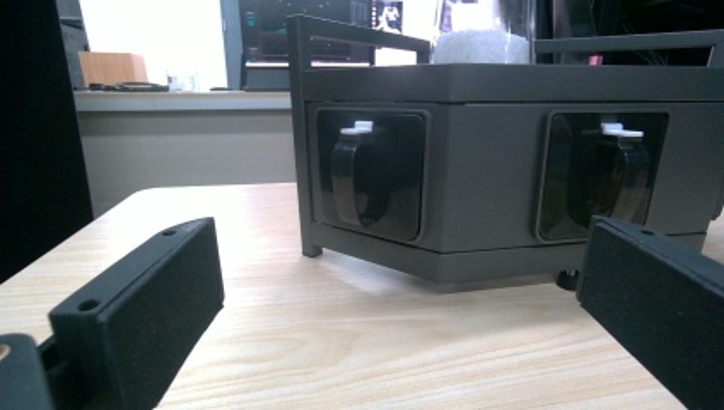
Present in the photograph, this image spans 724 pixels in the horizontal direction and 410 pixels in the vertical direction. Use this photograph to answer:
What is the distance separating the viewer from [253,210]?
349 mm

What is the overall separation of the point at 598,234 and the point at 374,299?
0.131m

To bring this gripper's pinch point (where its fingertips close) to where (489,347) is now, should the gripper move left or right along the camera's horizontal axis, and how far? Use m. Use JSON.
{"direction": "right", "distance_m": 0.046}

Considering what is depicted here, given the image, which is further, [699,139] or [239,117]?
[239,117]

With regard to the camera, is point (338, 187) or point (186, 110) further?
point (186, 110)

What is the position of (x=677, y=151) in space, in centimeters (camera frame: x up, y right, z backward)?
(3.0, 17.0, -19.9)

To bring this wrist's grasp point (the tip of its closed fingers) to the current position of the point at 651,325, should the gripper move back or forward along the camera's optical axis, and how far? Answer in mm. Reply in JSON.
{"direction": "back", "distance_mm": 41}

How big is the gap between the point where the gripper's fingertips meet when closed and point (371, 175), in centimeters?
7.7

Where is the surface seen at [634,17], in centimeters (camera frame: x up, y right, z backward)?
(68.6, 99.3, -134.3)

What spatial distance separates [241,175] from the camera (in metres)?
1.606

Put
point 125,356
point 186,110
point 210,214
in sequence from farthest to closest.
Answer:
point 186,110 → point 210,214 → point 125,356

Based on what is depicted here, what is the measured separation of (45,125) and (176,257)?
131.1 cm

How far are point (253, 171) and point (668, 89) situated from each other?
1557 millimetres

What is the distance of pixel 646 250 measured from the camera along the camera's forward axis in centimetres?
7.3

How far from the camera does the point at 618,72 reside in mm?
182

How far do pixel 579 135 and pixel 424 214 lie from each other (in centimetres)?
8.6

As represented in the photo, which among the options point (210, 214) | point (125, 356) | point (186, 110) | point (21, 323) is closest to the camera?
point (125, 356)

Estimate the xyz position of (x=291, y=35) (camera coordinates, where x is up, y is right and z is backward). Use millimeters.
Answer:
(98, -40, -211)

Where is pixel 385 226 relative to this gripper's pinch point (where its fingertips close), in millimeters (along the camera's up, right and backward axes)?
(-4, 3, -88)

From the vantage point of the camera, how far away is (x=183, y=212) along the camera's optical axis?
34.0 centimetres

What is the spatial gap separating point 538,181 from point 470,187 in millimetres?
37

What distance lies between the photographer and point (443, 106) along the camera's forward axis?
16.9 cm

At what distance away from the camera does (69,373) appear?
0.055 meters

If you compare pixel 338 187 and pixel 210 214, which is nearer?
pixel 338 187

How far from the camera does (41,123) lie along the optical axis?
1034 millimetres

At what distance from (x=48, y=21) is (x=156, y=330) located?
1.371m

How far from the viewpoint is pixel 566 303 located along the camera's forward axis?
0.648ft
